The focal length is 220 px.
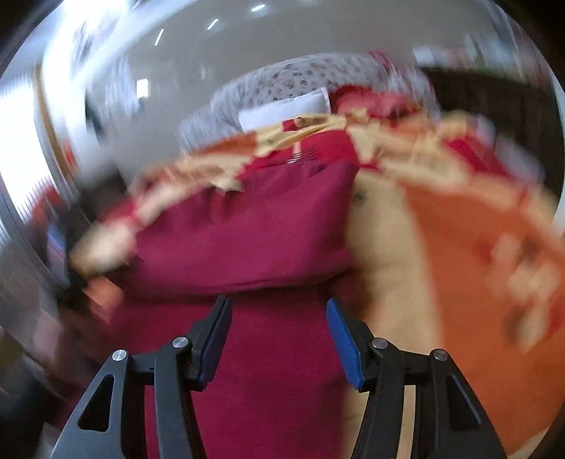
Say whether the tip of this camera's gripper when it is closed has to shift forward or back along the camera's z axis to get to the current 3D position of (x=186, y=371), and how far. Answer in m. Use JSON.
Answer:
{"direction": "back", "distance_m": 0.067}

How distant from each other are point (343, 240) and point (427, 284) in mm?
88

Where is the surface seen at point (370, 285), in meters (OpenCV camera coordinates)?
(0.079, 0.036, 0.173)

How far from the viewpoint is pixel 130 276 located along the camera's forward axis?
26.0 cm

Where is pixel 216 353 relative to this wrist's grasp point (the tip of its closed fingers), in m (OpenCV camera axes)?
(-0.027, 0.010, -0.049)

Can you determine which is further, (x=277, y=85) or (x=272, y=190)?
(x=277, y=85)

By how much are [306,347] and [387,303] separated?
0.242 feet

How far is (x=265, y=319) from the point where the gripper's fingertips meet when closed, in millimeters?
53

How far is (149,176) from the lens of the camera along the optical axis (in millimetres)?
621

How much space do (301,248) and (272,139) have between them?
0.46m

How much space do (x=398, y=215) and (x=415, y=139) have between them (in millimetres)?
325

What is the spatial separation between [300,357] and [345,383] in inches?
1.48

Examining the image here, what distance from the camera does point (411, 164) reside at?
0.872ft

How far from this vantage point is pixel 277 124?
560mm

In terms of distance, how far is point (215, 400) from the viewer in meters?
0.13

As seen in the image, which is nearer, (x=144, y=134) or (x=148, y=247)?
(x=148, y=247)

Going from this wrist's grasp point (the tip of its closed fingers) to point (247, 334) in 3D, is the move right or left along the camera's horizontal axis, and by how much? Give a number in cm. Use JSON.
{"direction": "left", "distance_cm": 2.7}

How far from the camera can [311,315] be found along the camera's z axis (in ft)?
0.53

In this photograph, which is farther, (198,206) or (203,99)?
(203,99)

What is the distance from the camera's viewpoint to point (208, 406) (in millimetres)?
123

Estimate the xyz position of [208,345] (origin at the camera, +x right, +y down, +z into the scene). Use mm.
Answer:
(-28, 40, 76)

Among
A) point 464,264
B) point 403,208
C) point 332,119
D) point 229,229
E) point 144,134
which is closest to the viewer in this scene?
point 464,264

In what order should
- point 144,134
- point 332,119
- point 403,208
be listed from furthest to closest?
point 144,134, point 332,119, point 403,208

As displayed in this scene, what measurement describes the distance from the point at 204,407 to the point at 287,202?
0.759ft

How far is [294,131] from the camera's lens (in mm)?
520

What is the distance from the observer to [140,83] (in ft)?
3.26

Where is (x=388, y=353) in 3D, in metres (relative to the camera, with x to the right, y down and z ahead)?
(0.041, 0.041, 0.065)
